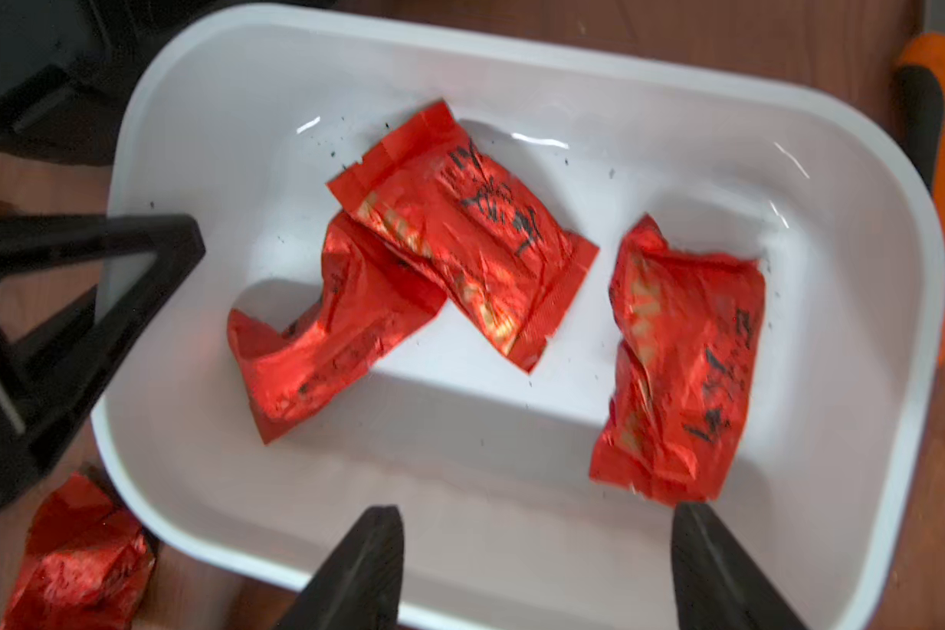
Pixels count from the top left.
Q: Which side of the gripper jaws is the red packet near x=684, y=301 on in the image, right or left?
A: right
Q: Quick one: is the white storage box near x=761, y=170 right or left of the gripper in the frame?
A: right
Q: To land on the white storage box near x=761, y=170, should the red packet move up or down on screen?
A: up
